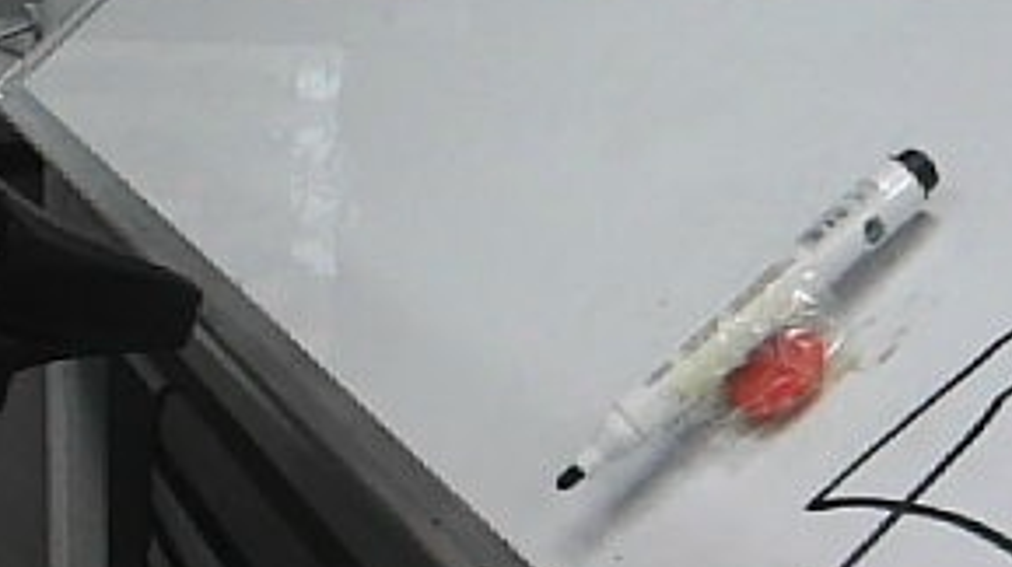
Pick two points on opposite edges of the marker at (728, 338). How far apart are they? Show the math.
Actual span ≈ 13.2 cm
Opposite edges: (563, 488), (930, 158)
Span in pixels = √((930 − 563)² + (488 − 158)²) = 494 px
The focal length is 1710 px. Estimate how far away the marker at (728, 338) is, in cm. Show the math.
Depth = focal length × actual span / span in pixels = 1710 × 13.2 / 494 = 45.7 cm
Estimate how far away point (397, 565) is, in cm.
51.2
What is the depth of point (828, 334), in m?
0.461
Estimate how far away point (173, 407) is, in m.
0.832
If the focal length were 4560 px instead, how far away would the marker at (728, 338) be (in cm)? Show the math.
Depth = focal length × actual span / span in pixels = 4560 × 13.2 / 494 = 121.8 cm
